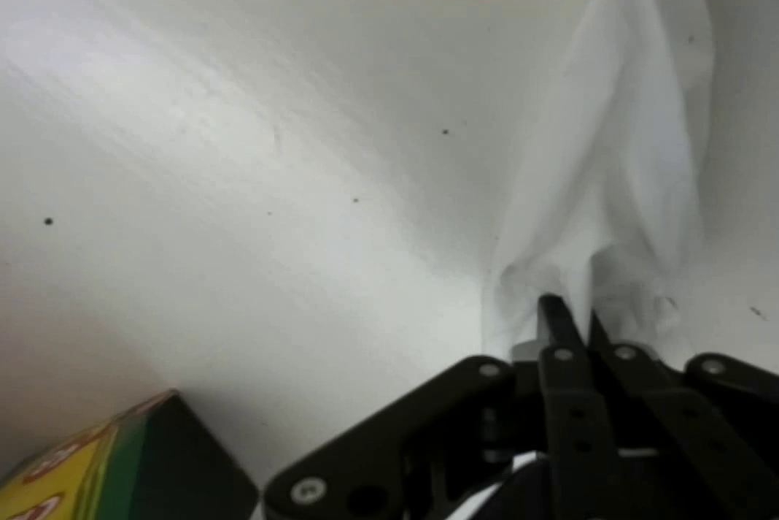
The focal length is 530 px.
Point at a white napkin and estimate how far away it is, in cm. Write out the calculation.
Location: (601, 237)
Endpoints: (518, 170), (696, 181)
Size in the image = sqrt((696 - 518)^2 + (181 - 170)^2) = 178 px
Physical size: about 5.0 cm
Distance = focal length * physical size / size in the image = 530 * 5.0 / 178 = 14.9 cm
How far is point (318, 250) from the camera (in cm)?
17.5
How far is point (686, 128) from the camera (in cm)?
14.6
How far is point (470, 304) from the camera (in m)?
0.182
